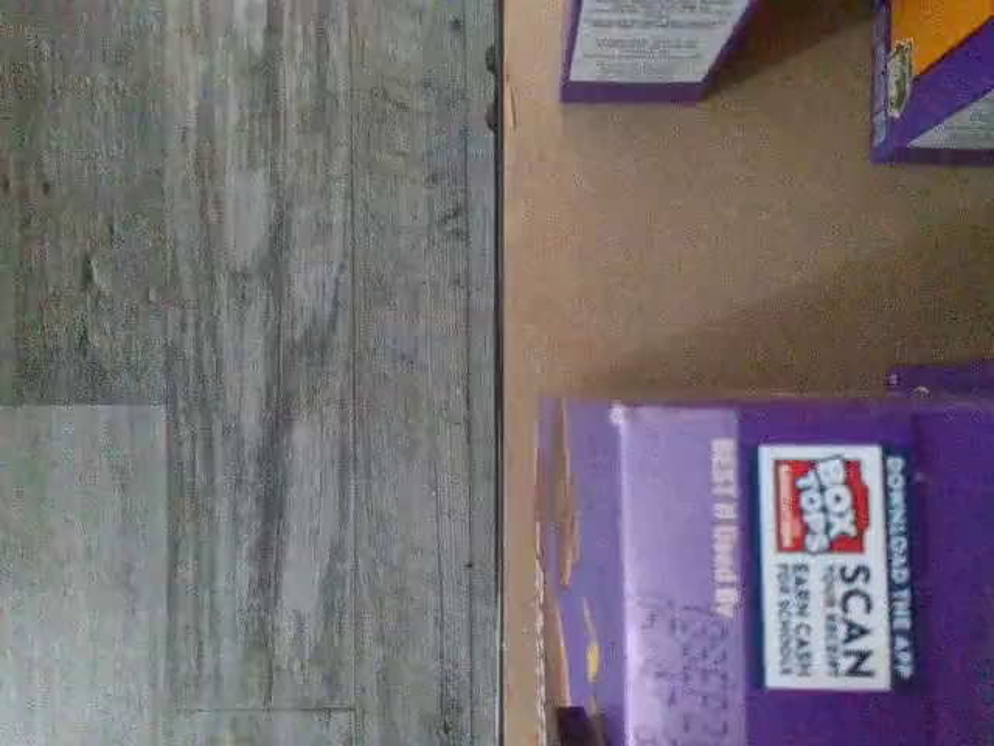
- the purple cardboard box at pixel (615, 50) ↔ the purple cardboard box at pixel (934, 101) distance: 9 centimeters.
